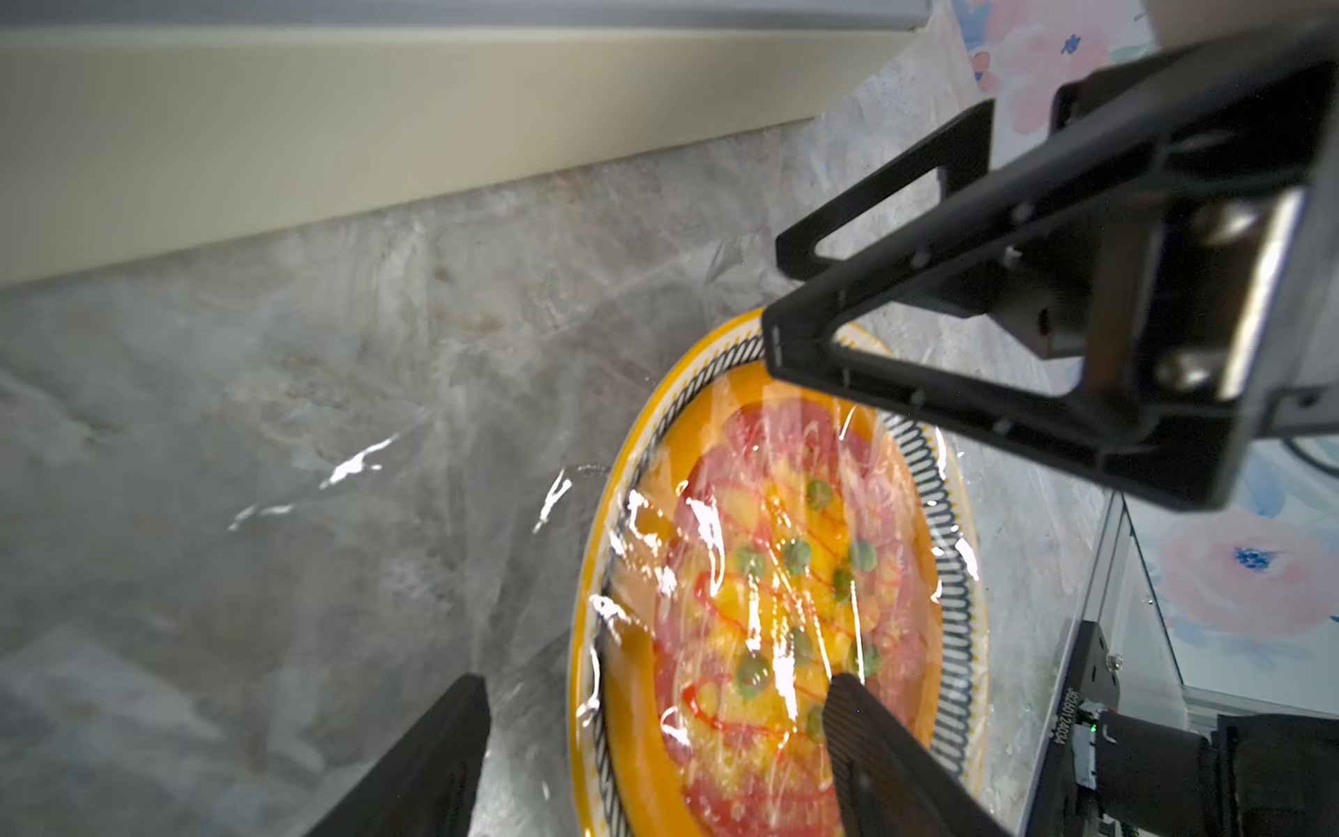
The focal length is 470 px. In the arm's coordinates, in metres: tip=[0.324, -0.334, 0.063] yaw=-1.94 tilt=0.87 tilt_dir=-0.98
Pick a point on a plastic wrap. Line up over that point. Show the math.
Plastic wrap: at (778, 559)
Spot straight below the gripper: (607, 664)
Error right in the image ≈ 0.064 m
Error up in the image ≈ 0.021 m
Image right, in the arm's axes = (cos(yaw), sin(yaw)) = (cos(-1.94), sin(-1.94)) = (-0.361, -0.933)
Image up, in the arm's axes = (-sin(yaw), cos(yaw)) = (0.933, -0.361)
Move = error right × image right + error up × image up = 0.064 × (-0.361, -0.933) + 0.021 × (0.933, -0.361) = (-0.004, -0.067) m
New position = tip + move = (0.324, -0.334) + (-0.004, -0.067) = (0.320, -0.401) m
Distance to move = √((-0.004)² + (-0.067)²) = 0.067 m
Lined up before moving (within 0.02 m)? 0.067 ≥ 0.02, so no
